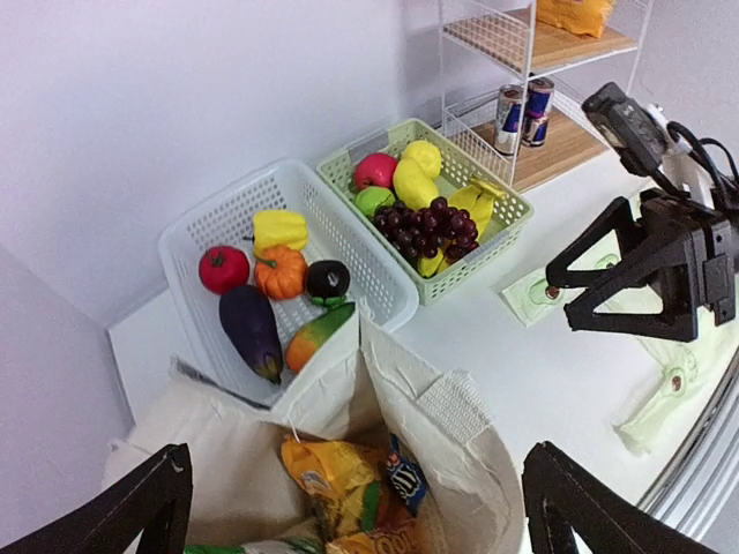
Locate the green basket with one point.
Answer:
(508, 221)

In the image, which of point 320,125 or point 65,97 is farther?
point 320,125

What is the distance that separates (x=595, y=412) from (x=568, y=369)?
0.230 ft

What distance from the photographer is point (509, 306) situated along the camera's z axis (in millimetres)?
529

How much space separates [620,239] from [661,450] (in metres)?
0.37

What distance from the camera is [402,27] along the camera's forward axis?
58.2 cm

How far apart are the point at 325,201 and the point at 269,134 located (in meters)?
0.15

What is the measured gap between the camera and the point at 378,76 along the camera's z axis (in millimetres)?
632

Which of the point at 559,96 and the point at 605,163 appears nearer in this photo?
the point at 605,163

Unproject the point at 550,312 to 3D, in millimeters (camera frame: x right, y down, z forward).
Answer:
(273, 59, 515)

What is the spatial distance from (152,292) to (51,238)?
21.7cm

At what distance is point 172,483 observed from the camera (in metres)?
0.08

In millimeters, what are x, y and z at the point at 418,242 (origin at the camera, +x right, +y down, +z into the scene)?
(81, -38, 526)

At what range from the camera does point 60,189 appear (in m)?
0.43

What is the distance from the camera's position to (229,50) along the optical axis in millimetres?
456

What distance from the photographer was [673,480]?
0.35 metres

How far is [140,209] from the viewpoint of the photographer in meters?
0.54

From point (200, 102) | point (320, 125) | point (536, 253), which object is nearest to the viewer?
point (200, 102)
